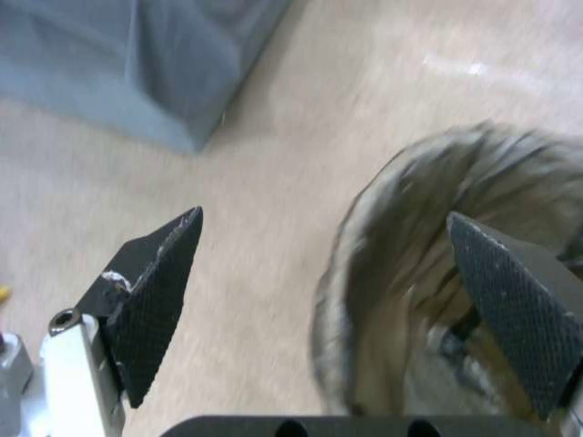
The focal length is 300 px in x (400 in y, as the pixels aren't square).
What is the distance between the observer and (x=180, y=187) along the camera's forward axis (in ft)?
1.99

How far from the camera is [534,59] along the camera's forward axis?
63.3 centimetres

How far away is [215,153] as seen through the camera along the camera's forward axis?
638 mm

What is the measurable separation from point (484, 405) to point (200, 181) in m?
0.55

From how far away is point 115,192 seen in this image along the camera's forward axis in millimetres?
619

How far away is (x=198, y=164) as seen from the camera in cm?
63.0

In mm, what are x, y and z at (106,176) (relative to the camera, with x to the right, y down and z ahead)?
(-406, -75, 642)

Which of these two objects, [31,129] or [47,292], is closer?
[47,292]

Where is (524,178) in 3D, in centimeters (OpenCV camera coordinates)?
(17.9, -2.5, 22.8)

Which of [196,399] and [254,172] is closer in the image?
[196,399]

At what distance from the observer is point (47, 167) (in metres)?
0.68

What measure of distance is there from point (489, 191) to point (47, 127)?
37.20 inches

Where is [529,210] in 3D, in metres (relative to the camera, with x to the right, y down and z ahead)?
(0.192, -0.007, 0.240)

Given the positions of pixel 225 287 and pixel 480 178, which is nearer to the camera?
pixel 480 178

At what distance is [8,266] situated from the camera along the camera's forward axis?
564 millimetres

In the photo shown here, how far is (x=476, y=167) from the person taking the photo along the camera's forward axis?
23.7 centimetres

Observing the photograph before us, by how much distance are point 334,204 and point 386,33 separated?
41.9 centimetres

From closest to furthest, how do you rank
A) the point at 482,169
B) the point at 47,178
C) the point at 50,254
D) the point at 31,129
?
the point at 482,169 → the point at 50,254 → the point at 47,178 → the point at 31,129

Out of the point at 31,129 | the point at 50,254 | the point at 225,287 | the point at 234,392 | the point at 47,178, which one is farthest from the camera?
the point at 31,129

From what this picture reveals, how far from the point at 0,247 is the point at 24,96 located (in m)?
0.36

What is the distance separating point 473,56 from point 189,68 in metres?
0.61

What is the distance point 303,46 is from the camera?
2.516 feet

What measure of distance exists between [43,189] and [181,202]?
13.15 inches
